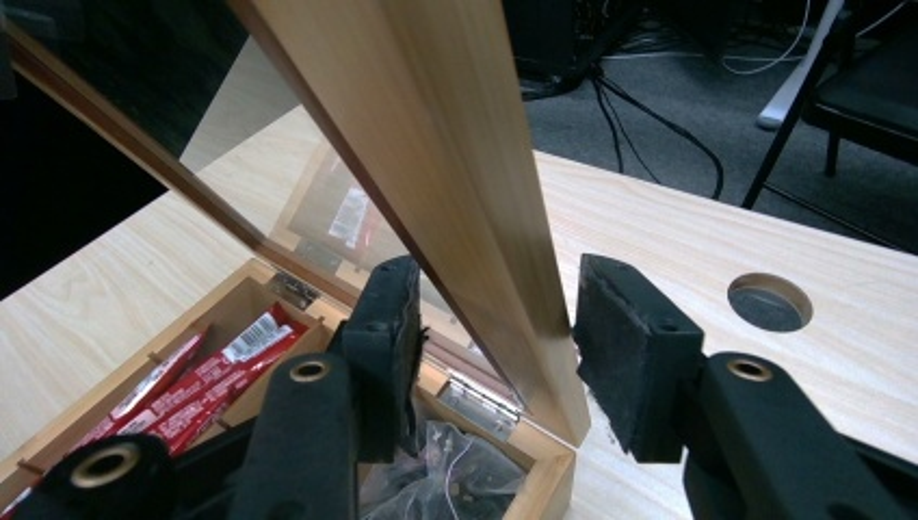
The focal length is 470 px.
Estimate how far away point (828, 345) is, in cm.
28.8
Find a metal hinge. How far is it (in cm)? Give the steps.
Location: (466, 397)
Opposite edges: (447, 386), (513, 427)
Size in pixels = sqrt((513 - 447)**2 + (427 - 386)**2) = 78 px
True size ~ 3.6 cm
Depth = focal length * true size / size in pixels = 470 * 3.6 / 78 = 21.7 cm
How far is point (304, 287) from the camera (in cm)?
28.1
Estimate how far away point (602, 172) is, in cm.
42.7
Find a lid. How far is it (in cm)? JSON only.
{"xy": [425, 128], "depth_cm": 5.1}
